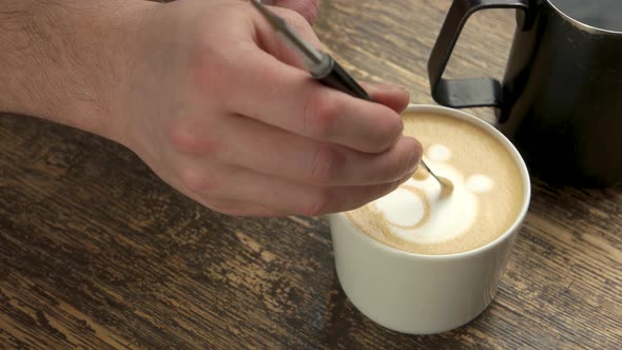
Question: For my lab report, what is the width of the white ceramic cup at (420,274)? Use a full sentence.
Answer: To grasp the white ceramic cup at (420,274), the gripper must open about 9.3 centimeters.

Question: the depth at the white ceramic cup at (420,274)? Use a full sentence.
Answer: The z-distance from the camera to the white ceramic cup at (420,274) is 48.5 centimeters.

